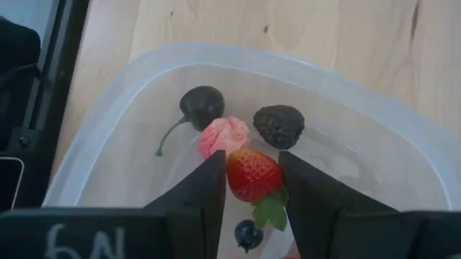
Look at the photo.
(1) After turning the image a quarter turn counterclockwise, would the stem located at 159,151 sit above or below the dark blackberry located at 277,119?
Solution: Below
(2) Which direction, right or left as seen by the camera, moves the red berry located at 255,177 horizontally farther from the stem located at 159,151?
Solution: Right
